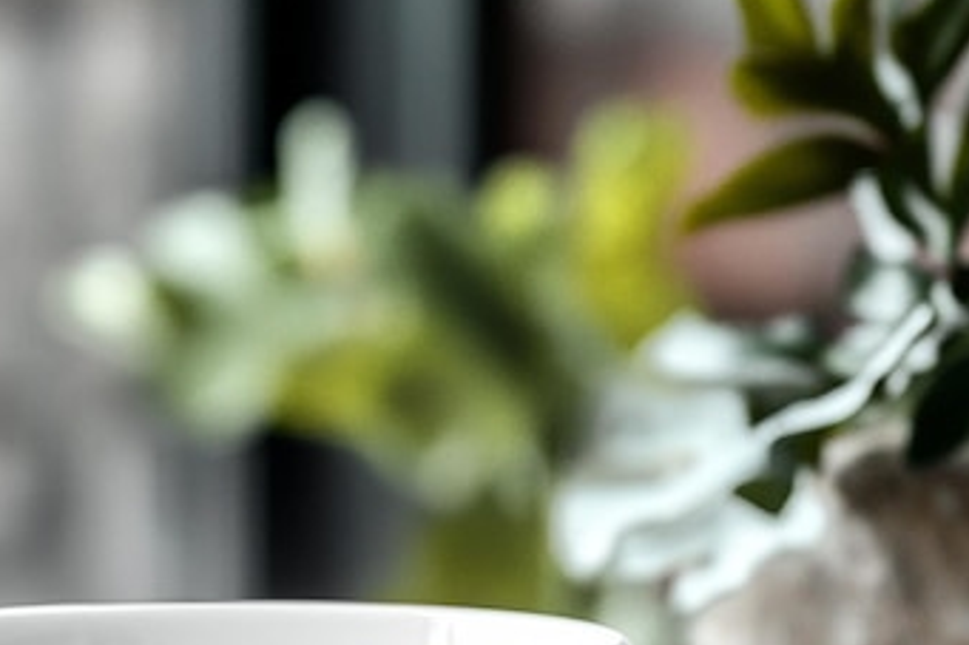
Tell me the distance between the mug rim near (490, 623) and the green leaf near (785, 180).
11.1 centimetres.
camera to the mug rim near (490, 623) distance pls
52.2 centimetres.
